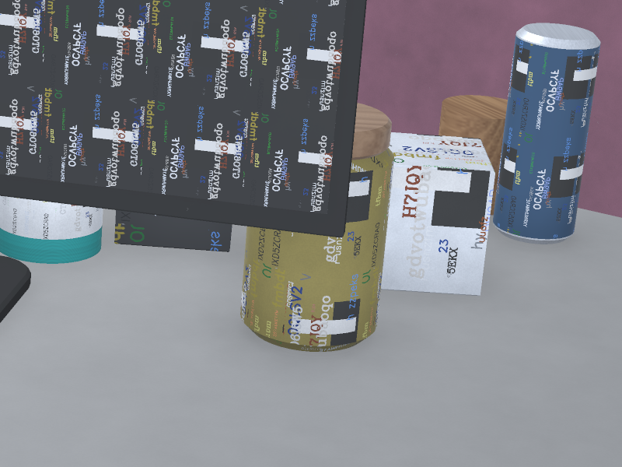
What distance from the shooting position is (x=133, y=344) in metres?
0.908

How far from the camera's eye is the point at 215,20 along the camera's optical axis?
0.835m

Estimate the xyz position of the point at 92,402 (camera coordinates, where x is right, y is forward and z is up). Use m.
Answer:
(-0.106, 0.839, -0.081)

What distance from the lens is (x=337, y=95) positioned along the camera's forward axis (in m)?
0.839

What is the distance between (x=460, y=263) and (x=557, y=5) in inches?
23.01

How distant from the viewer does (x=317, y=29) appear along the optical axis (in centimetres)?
83.0

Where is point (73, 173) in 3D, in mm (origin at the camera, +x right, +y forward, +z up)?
(-119, 870, 30)

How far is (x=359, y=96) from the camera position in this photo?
1.647m

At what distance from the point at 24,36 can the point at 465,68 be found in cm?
79.3

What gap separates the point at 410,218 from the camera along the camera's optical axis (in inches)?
39.26

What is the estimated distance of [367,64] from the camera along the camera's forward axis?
163.4 centimetres

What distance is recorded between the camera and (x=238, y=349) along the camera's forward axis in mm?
913

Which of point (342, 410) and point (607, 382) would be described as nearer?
point (342, 410)

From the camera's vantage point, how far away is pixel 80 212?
1005 mm

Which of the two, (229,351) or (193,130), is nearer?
(193,130)

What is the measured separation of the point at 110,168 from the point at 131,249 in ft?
0.590

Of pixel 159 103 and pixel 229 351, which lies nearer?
pixel 159 103

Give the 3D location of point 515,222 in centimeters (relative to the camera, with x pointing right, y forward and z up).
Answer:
(13.0, 110.7, 0.7)

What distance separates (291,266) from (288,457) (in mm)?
130

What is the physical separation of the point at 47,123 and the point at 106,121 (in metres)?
0.030

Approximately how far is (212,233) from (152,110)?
7.96 inches
